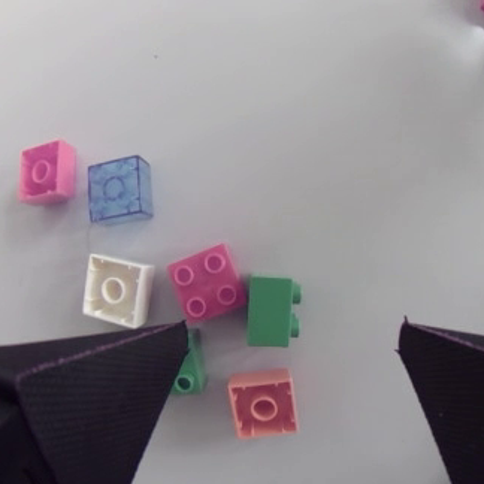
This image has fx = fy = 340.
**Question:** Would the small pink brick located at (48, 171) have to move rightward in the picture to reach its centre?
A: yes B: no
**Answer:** A

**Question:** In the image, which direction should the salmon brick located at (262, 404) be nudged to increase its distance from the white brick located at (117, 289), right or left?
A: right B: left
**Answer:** A

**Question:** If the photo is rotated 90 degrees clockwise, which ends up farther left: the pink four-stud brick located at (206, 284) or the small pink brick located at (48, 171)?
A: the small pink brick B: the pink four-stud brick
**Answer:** B

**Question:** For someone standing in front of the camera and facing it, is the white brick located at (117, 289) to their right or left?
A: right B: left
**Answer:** A

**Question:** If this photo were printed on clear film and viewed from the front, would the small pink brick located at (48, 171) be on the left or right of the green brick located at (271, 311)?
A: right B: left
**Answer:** B

